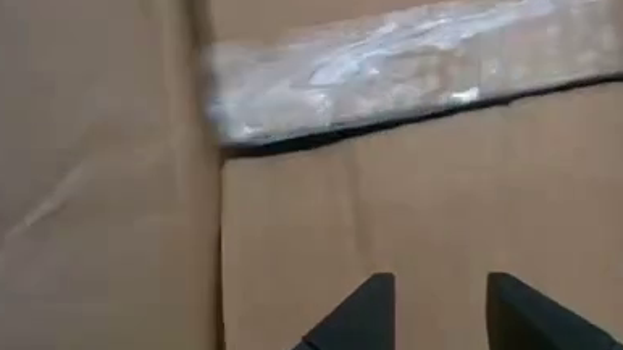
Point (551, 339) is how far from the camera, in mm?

68 mm

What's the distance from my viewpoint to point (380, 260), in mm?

159 mm

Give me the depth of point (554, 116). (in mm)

157 mm

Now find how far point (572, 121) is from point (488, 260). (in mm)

52 mm

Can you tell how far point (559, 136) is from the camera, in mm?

155 mm

